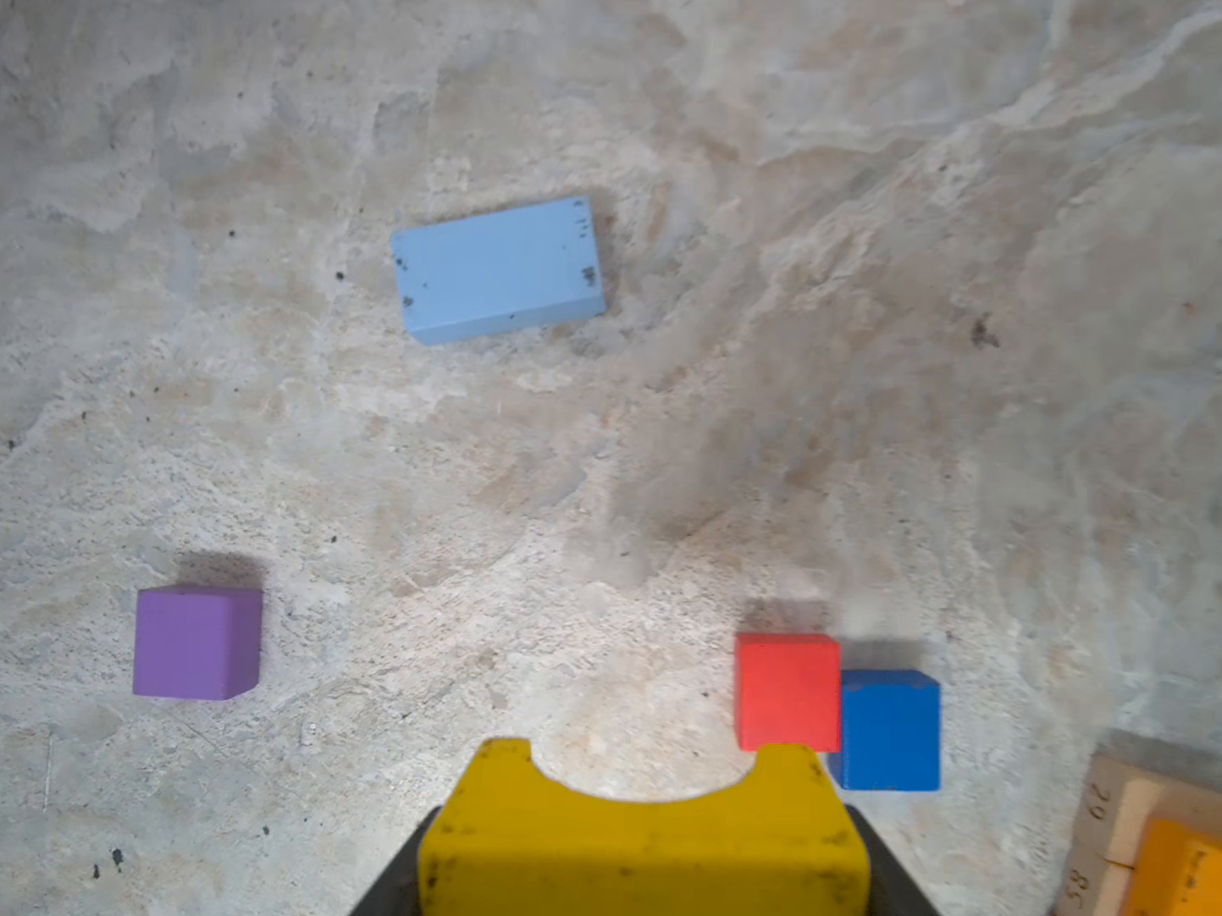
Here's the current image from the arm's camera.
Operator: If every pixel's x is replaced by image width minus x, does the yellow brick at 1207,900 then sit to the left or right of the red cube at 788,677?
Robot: left
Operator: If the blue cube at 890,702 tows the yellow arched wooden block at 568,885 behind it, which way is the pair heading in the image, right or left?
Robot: right
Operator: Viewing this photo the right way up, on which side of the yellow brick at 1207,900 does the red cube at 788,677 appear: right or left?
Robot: left
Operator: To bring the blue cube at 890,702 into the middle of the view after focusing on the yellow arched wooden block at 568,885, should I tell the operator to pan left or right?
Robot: right
